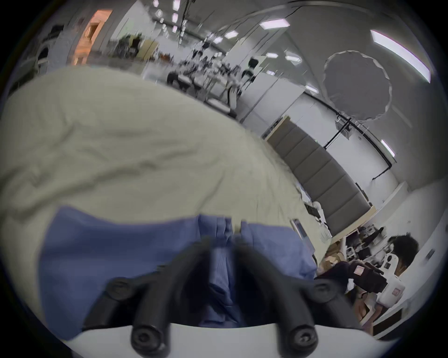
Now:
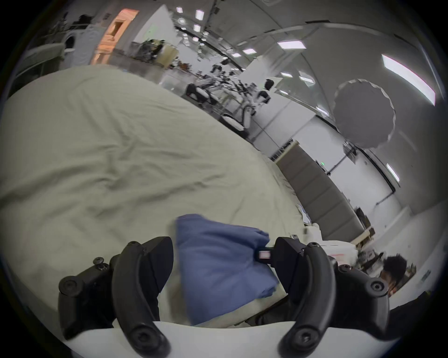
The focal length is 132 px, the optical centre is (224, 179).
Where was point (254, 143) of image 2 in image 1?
[242, 123]
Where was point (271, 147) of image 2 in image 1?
[261, 126]
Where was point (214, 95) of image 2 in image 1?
[197, 80]
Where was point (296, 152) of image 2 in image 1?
[288, 127]
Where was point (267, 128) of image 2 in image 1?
[255, 108]
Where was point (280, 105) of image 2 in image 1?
[267, 84]
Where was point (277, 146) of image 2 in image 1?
[267, 125]
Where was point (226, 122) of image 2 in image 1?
[211, 104]
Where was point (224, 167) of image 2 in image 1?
[195, 143]
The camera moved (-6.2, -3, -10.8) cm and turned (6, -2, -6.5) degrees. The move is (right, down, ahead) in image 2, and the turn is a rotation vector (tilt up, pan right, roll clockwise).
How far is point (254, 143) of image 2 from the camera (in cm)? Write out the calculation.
In image 1: (242, 123)
Lens distortion: small
Without the rotation = (242, 123) rotated by (-6, 2, 6.5) degrees = (251, 141)
Parallax in x = 251 − 254 = -3 px, too small to triangulate
Depth by eye ≈ 367.2 cm
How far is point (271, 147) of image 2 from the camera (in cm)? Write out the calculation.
In image 1: (261, 126)
Lens distortion: too large to triangulate
Depth by eye ≈ 309.7 cm
